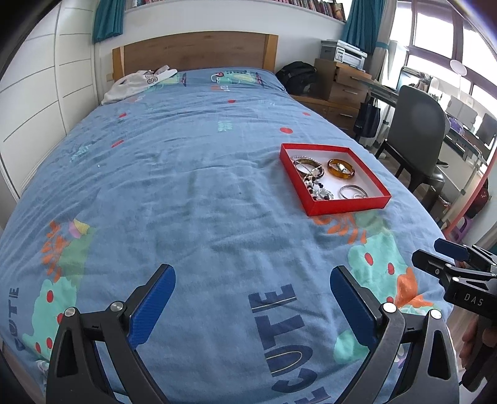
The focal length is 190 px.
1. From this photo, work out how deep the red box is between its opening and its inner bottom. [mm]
30
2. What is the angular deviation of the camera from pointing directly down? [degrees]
45
